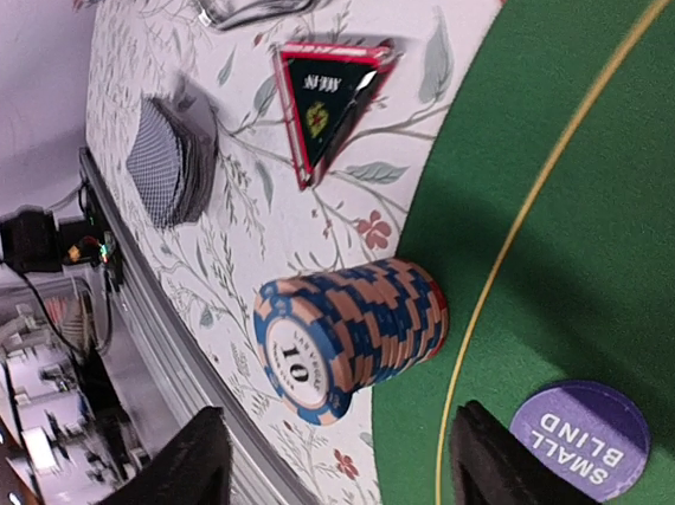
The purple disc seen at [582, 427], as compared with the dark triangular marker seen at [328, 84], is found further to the right in the image.
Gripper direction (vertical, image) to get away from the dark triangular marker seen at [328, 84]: down.
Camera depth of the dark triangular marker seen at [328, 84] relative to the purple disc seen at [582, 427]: farther.
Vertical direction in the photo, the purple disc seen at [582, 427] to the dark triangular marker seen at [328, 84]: up.
